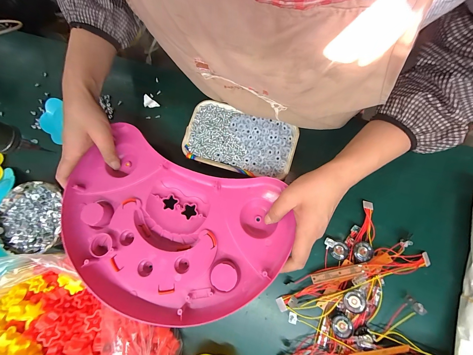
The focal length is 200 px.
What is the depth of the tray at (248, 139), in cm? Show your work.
Edges: (187, 125), (293, 159)
True size ≈ 17.9 cm
Size in pixels = sqrt((293 - 187)^2 + (159 - 125)^2) = 111 px
Depth = focal length * true size / size in pixels = 200 * 17.9 / 111 = 32.3 cm
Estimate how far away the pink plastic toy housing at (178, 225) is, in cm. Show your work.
Edges: (63, 190), (279, 272)
True size ≈ 33.0 cm
Size in pixels = sqrt((279 - 63)^2 + (272 - 190)^2) = 231 px
Depth = focal length * true size / size in pixels = 200 * 33.0 / 231 = 28.6 cm
